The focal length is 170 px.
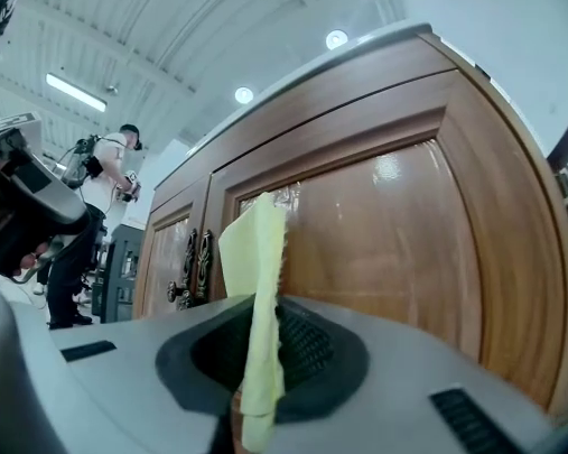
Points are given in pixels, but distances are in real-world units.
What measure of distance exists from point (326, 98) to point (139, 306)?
46.8 centimetres

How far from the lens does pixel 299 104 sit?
0.142 meters

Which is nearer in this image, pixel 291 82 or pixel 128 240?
pixel 291 82

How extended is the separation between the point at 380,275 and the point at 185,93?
2757 mm

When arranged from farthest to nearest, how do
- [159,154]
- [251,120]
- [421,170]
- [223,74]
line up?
[159,154]
[223,74]
[251,120]
[421,170]

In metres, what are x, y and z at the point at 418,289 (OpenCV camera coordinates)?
(0.068, 0.033, 0.073)

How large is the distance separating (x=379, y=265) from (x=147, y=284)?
383mm

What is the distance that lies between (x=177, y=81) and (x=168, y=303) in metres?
2.720

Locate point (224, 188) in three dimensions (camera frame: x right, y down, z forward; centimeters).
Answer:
(-6.5, -4.1, 17.4)

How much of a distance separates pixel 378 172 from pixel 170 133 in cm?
334.7

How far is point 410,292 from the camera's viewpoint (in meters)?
0.075

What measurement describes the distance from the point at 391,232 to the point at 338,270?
0.037 meters

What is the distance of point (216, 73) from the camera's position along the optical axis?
1.502 meters

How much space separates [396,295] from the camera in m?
0.079

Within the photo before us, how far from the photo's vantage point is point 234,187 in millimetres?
166

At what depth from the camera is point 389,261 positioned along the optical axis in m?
0.084

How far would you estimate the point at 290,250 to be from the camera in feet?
0.390

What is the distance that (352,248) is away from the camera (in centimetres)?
9.7

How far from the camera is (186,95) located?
1.673m

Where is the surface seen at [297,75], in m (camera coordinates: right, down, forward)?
(0.018, -0.169, 0.148)

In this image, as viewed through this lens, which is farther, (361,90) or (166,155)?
(166,155)

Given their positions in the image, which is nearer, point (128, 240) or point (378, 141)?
point (378, 141)

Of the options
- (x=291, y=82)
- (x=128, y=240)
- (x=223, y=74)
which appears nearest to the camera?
(x=291, y=82)
